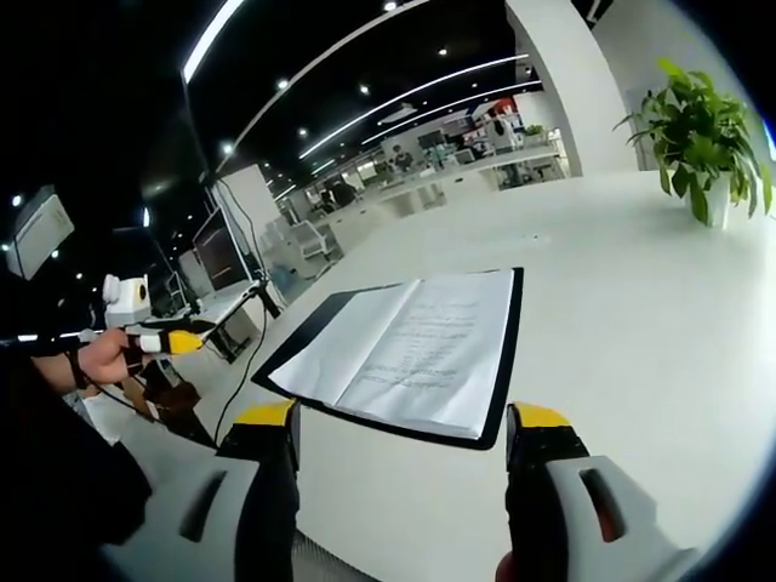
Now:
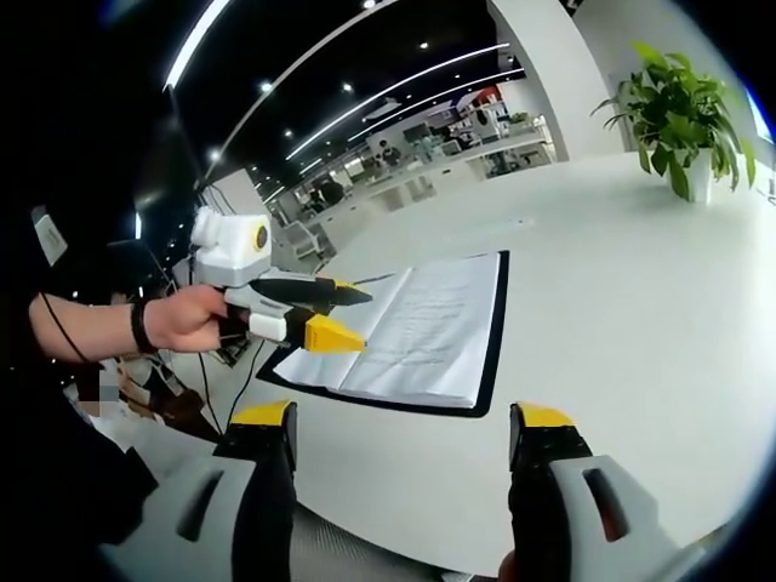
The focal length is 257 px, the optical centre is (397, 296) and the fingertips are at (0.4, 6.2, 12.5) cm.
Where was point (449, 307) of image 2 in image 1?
[457, 325]
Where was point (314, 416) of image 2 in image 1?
[309, 431]
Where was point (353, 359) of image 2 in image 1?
[352, 374]
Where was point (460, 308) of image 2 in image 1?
[469, 328]
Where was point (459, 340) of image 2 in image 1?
[466, 364]
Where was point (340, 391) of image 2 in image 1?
[336, 407]
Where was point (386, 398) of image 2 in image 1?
[386, 420]
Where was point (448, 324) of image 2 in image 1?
[455, 344]
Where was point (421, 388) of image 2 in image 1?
[424, 414]
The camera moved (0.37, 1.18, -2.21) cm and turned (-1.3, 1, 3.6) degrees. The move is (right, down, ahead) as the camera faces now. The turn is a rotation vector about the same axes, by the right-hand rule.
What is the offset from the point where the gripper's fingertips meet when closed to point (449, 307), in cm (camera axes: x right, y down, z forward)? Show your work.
Match in image 1: (457, 325)
Lens distortion: small
With the camera's turn undone = (457, 325) rotated by (1.3, -1, -3.6) degrees = (454, 315)
Parallax in y = 315 - 307 = 8 px, too small to triangulate
Depth: about 37.0 cm
Right of the camera = (x - centre x) * depth / focal length = (449 - 397) * 37.0 / 257 = 7.5 cm
Down from the camera = (y - centre y) * depth / focal length = (307 - 296) * 37.0 / 257 = 1.6 cm
Offset = (right, down, depth) - fingertips = (7.5, 1.6, 37.0) - (0.4, 6.2, 12.5) = (7.1, -4.6, 24.5) cm
Is that point where the fingertips would close? no
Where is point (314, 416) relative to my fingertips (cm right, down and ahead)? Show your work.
Match in image 1: (309, 431)
Lens distortion: too large to triangulate
Depth: about 31.3 cm
Right of the camera: about -11.4 cm
Down from the camera: about 16.5 cm
Offset = (right, down, depth) - fingertips = (-11.4, 16.5, 31.3) - (0.4, 6.2, 12.5) = (-11.8, 10.3, 18.8) cm
Is that point where the fingertips would close? no
